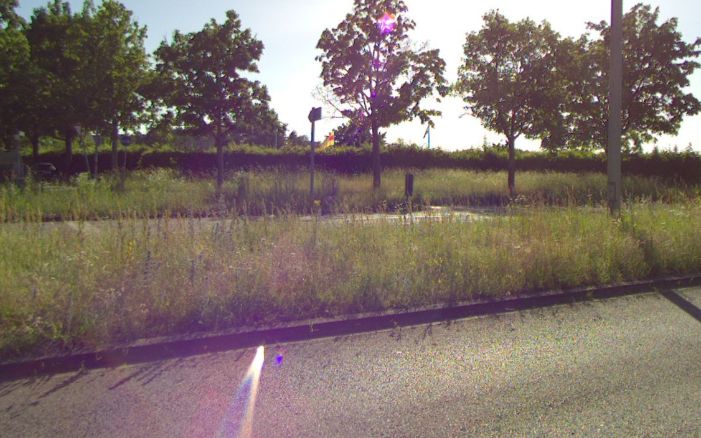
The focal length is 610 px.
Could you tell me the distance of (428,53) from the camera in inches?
1304

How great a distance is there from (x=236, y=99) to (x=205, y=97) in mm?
1915

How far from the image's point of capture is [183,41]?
32.1 m

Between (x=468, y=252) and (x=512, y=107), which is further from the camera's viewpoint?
(x=512, y=107)

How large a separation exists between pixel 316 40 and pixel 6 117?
875 inches

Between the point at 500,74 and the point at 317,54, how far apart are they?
11.4m

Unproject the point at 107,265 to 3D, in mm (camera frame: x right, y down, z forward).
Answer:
(-2360, 431, 5974)

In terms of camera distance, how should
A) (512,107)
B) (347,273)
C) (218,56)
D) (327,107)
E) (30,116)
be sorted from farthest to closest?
1. (30,116)
2. (512,107)
3. (327,107)
4. (218,56)
5. (347,273)

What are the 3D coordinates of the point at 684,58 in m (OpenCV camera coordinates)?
(21.20, -9.80, 38.53)

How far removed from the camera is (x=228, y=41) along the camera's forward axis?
1251 inches

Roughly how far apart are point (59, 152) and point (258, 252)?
47499 millimetres

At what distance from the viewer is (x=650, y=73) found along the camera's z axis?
42008 mm

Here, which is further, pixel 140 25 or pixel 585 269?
pixel 140 25

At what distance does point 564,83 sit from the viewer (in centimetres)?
4049

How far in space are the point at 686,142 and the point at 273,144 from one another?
31899 mm

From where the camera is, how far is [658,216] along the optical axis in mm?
10124

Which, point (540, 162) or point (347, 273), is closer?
point (347, 273)

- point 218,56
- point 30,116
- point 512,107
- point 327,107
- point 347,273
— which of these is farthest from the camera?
point 30,116

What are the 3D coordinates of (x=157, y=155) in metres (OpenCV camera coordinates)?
(-12.52, -3.94, 39.23)

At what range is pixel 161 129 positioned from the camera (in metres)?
39.7

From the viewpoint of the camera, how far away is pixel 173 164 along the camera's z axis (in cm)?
3927

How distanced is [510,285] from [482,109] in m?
32.4

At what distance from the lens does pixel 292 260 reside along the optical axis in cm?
652
